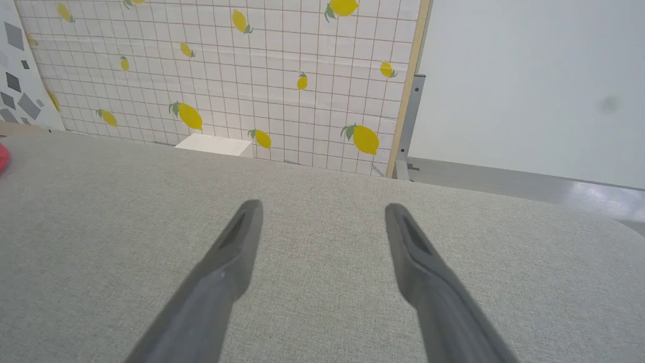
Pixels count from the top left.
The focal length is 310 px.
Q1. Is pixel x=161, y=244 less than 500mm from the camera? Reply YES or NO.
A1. YES.

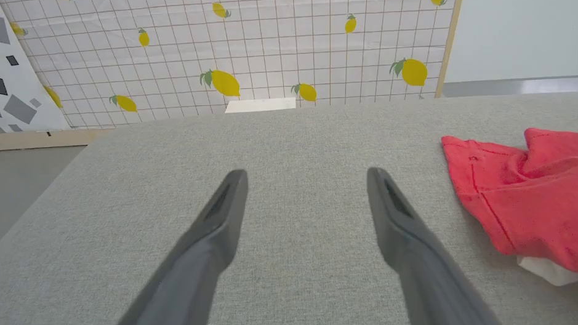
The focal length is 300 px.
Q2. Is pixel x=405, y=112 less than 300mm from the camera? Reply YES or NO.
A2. NO.

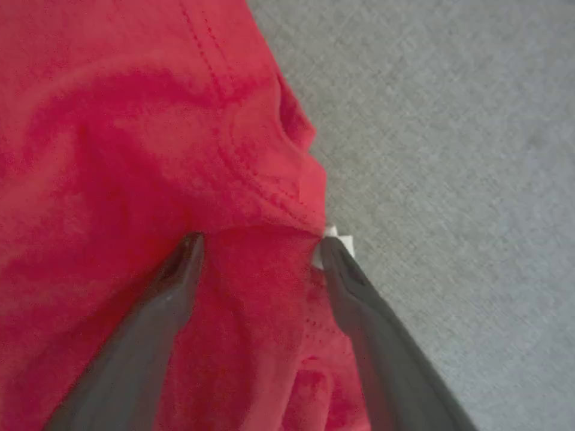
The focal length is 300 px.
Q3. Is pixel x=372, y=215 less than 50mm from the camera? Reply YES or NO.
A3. NO.

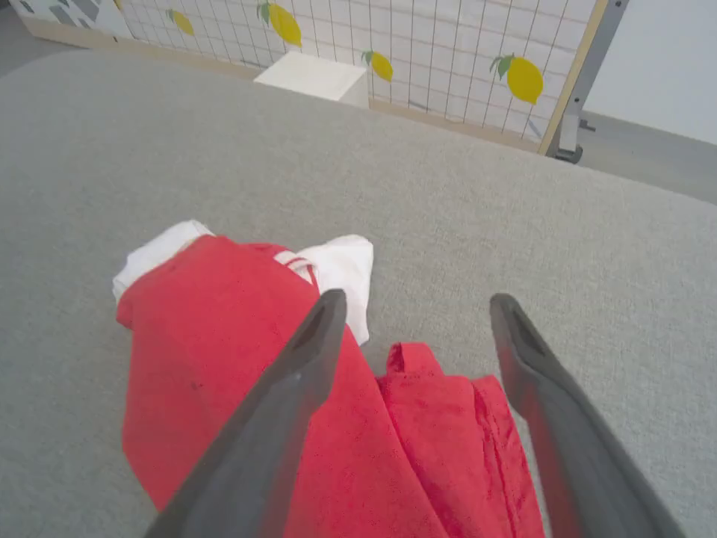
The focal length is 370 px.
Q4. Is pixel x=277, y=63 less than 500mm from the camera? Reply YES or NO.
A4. NO.

